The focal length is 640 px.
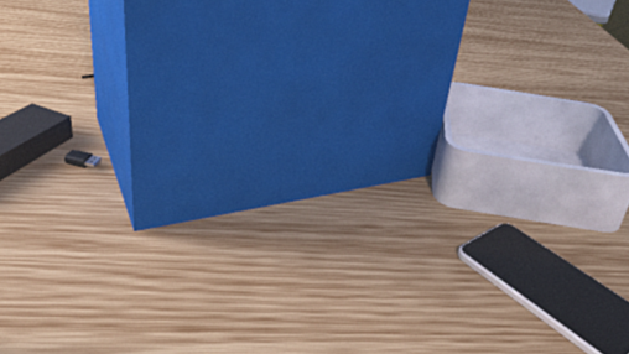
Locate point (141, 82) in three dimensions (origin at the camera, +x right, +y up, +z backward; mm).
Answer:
(-127, 70, -477)

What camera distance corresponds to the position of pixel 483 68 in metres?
0.926

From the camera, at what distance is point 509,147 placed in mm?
727

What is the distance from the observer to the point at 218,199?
0.568 m

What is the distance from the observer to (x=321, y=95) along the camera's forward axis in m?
0.551

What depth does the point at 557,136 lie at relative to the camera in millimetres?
727

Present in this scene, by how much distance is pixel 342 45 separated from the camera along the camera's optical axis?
0.531 meters

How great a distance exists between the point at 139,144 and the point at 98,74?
0.536ft

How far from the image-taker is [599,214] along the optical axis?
1.974ft

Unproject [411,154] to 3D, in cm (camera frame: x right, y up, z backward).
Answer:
(9.8, 2.3, -63.7)

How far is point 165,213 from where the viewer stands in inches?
21.74

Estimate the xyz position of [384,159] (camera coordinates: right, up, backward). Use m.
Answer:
(0.069, 0.018, -0.625)

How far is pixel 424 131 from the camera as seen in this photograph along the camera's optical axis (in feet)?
2.058
